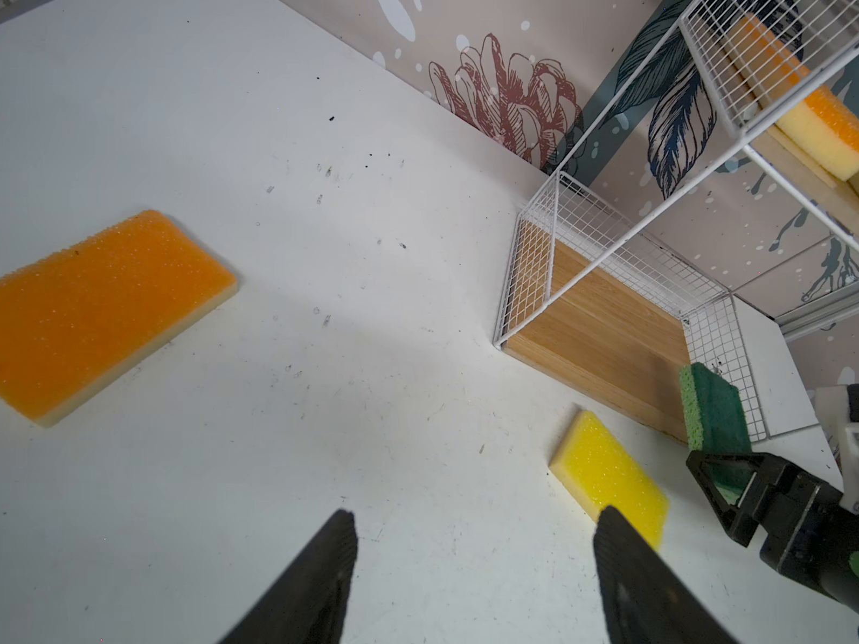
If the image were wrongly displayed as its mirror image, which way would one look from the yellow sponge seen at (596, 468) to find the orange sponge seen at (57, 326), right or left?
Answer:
right
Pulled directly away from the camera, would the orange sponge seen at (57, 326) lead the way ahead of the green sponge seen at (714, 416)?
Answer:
no
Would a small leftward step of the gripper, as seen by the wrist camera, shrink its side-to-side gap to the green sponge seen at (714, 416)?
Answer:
no
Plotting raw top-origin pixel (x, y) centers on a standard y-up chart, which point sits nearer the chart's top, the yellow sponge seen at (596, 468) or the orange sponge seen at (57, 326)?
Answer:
the yellow sponge
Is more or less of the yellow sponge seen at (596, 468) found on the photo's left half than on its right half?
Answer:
less
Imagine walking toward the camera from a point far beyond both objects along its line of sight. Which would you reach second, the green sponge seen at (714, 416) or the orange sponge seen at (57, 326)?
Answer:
the orange sponge
